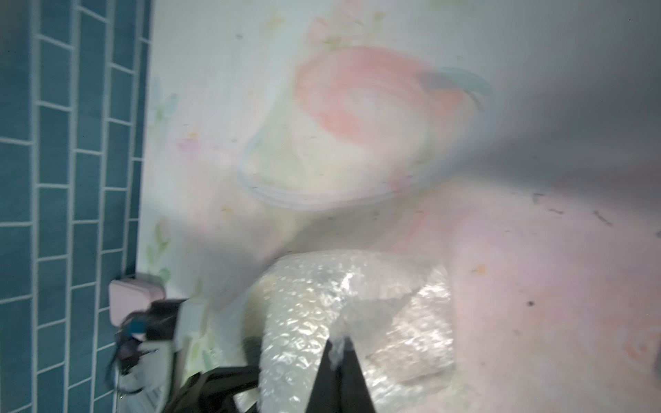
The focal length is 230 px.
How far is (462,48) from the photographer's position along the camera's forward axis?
16.1 cm

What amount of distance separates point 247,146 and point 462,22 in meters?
0.23

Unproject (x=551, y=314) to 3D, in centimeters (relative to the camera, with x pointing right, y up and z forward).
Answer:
(13.4, -5.9, 14.0)

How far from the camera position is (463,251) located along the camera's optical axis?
0.16 metres

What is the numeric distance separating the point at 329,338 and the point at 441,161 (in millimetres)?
139

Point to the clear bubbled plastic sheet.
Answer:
(303, 314)

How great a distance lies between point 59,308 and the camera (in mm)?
443

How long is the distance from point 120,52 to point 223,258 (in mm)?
417

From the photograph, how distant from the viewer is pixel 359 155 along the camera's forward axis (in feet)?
0.67

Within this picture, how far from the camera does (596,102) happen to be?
128mm

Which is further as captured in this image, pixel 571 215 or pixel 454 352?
pixel 454 352

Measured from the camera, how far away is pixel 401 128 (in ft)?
0.60

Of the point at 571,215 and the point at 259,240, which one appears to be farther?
the point at 259,240

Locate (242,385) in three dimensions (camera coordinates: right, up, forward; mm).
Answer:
(-72, -136, 192)

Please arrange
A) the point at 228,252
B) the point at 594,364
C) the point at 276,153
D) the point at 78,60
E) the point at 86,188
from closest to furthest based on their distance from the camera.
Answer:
the point at 594,364, the point at 276,153, the point at 228,252, the point at 78,60, the point at 86,188

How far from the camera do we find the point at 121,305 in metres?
0.44

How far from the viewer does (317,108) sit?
224mm

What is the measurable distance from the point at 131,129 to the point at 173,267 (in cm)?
28.0
